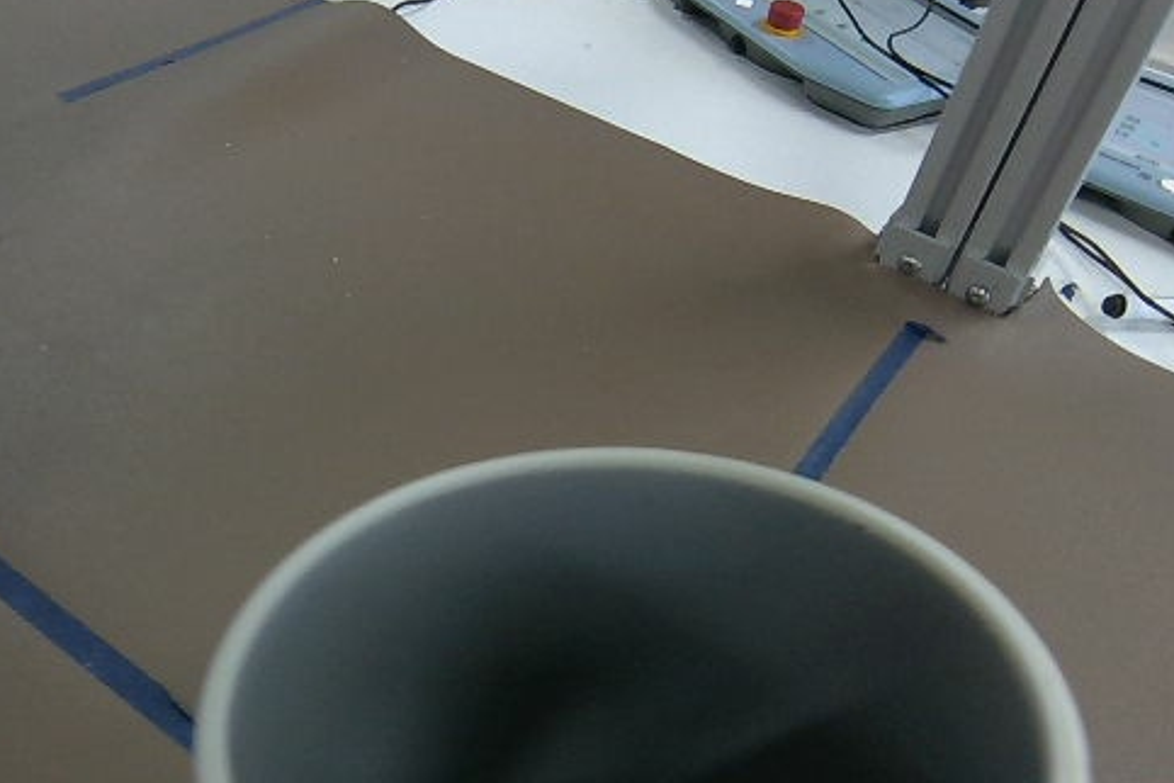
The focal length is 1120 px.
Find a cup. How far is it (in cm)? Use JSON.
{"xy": [584, 730], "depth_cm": 15.4}
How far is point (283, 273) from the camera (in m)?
0.473
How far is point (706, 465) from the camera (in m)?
0.136
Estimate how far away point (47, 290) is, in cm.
44.8
